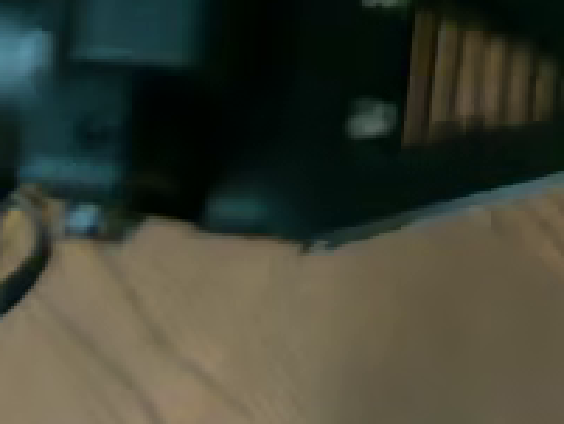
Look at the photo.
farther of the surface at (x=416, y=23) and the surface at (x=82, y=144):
The surface at (x=416, y=23).
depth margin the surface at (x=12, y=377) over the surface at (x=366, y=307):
26.5 centimeters.
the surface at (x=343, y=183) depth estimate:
14.6 centimeters.
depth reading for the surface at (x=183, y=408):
64.1 centimeters.
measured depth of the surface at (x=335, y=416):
53.7 centimeters.
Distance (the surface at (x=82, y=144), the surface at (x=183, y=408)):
53.2 centimeters.
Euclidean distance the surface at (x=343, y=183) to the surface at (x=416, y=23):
2.9 centimeters.
